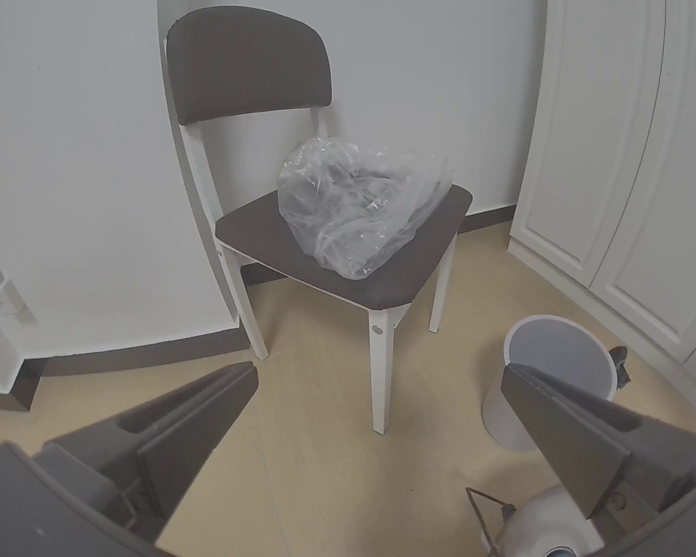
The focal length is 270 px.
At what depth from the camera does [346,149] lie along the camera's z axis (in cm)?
48.5

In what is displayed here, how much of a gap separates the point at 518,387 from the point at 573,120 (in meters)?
0.944

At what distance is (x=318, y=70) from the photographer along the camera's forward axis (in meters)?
0.508

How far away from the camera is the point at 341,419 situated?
61.0 cm

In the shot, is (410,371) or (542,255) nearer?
(410,371)

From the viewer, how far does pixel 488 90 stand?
78.1 centimetres

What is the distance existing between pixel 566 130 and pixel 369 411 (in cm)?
99.6

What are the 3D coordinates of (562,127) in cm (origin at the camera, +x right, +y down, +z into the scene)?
(68.3, -46.1, 61.0)

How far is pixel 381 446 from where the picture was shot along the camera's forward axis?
0.552 m

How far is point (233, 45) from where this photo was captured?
0.338 metres

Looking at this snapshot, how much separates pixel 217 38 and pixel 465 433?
91.2 centimetres

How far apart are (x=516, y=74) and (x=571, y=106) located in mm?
361

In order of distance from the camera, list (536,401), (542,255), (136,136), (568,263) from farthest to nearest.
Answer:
(542,255), (568,263), (136,136), (536,401)

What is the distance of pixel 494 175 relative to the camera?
104.1 cm

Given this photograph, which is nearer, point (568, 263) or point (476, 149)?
point (568, 263)

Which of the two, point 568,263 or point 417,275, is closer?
point 417,275

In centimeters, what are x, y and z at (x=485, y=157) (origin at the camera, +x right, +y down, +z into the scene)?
(57.4, -49.7, 96.6)

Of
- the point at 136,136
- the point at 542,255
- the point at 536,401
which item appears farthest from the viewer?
the point at 542,255

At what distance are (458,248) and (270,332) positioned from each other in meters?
0.811

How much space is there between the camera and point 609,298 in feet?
2.071

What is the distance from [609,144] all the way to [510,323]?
62.4 cm

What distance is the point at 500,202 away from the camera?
3.783 feet

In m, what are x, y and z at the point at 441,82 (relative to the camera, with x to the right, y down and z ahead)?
(0.309, -0.656, 0.727)
